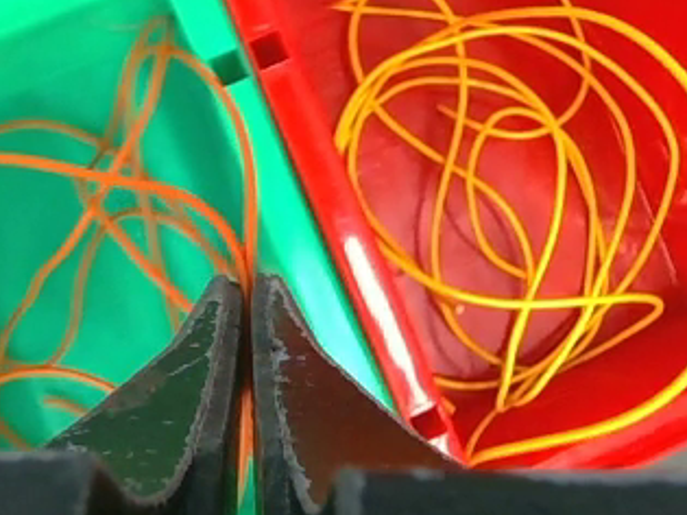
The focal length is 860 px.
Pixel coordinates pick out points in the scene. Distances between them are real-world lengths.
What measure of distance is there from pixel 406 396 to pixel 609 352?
0.108m

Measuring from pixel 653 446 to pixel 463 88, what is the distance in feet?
0.375

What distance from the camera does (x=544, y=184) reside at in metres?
0.274

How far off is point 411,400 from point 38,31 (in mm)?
117

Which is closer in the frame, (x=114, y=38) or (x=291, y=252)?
(x=291, y=252)

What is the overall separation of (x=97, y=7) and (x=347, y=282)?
83 millimetres

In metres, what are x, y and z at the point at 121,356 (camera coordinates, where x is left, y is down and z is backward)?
(0.068, 0.030, -0.260)

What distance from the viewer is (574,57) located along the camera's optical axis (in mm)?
269

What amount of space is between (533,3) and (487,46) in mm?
21

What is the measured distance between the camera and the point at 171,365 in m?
0.102

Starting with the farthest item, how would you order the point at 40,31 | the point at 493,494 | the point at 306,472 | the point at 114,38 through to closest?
1. the point at 114,38
2. the point at 40,31
3. the point at 306,472
4. the point at 493,494

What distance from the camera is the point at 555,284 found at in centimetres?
27.9

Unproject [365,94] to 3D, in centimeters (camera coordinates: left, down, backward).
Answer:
(-0.6, -4.9, -25.5)

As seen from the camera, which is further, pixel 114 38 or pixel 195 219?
pixel 195 219

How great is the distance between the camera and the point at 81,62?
0.780ft

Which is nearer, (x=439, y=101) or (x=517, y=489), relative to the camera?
(x=517, y=489)

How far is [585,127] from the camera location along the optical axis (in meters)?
0.274

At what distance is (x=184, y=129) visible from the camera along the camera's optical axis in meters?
0.256

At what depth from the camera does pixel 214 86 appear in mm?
183

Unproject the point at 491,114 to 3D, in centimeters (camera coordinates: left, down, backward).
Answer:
(-4.5, -4.4, -26.7)

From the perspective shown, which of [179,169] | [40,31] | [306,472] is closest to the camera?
[306,472]

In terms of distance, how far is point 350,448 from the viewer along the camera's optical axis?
3.15 inches

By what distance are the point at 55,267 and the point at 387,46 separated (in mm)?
122
